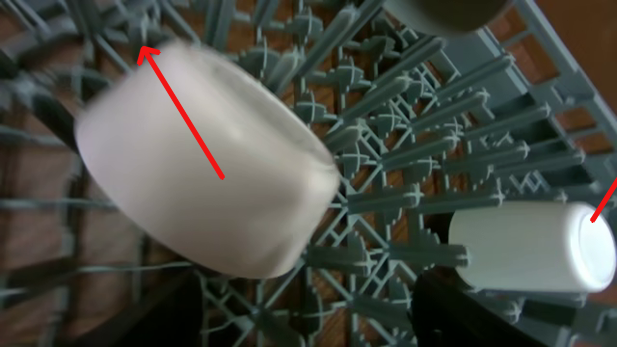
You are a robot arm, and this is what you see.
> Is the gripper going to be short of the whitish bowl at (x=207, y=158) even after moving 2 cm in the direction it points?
yes
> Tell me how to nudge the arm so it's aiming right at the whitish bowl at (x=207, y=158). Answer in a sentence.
Go 3.6 cm to the left and 2.8 cm up.
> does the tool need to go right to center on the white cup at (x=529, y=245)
yes
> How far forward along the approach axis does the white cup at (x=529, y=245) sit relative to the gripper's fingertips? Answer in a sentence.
I'd say 9.9 cm.
